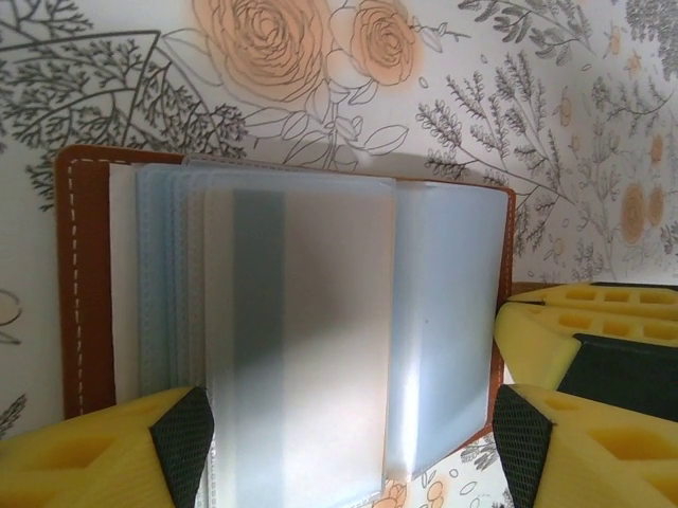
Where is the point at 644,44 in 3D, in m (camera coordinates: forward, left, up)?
(0.253, -0.187, 0.130)

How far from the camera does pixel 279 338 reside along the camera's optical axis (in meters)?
0.102

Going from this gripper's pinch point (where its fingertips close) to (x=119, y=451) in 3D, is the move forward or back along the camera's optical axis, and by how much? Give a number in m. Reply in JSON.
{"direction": "back", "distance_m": 0.029}

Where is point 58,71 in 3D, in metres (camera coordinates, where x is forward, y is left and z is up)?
(0.083, 0.058, 0.037)

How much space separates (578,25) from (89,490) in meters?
0.259

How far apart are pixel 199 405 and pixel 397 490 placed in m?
0.098

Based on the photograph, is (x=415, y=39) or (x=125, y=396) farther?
(x=415, y=39)

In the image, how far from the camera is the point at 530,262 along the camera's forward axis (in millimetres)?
194

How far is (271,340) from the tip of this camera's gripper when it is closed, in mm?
25

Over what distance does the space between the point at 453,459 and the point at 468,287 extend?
3.06 inches

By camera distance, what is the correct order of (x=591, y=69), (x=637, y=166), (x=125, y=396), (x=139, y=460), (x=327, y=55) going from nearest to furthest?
(x=139, y=460) → (x=125, y=396) → (x=327, y=55) → (x=591, y=69) → (x=637, y=166)

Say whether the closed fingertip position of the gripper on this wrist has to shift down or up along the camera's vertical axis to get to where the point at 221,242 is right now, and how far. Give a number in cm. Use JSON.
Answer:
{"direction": "up", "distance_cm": 3.7}

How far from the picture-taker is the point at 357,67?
0.417ft

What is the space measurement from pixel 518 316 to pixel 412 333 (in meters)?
0.046

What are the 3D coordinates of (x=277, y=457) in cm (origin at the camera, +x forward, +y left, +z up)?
(10.5, 1.7, -5.2)

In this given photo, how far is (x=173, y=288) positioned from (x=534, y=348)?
0.117 meters

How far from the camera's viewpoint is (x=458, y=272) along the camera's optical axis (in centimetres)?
14.2

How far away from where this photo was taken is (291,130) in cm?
11.5

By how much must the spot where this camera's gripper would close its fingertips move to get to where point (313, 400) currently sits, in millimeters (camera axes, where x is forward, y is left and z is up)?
(16, 10, -5)

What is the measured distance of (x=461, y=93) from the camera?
156 mm

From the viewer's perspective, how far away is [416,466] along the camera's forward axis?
0.136 m

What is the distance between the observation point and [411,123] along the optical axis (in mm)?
142

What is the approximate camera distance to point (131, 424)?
0.073 metres

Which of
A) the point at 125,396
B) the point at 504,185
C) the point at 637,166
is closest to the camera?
the point at 125,396

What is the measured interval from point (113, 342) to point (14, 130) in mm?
47

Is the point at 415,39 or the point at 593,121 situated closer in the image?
the point at 415,39
